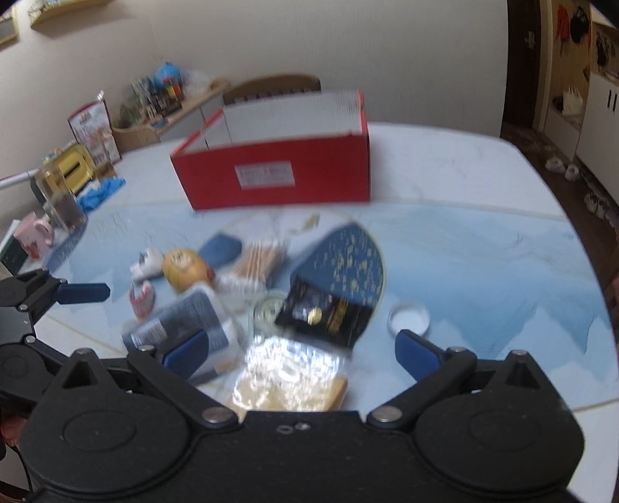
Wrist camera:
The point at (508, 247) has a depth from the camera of 0.30 m.
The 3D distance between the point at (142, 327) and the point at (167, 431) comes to 0.21 m.
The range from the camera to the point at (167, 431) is 0.05 m.
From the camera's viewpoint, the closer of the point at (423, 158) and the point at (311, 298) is the point at (311, 298).
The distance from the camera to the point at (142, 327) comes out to 0.22 m.
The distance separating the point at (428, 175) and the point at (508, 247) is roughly 0.19 m.
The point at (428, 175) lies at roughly 0.42 m from the camera.
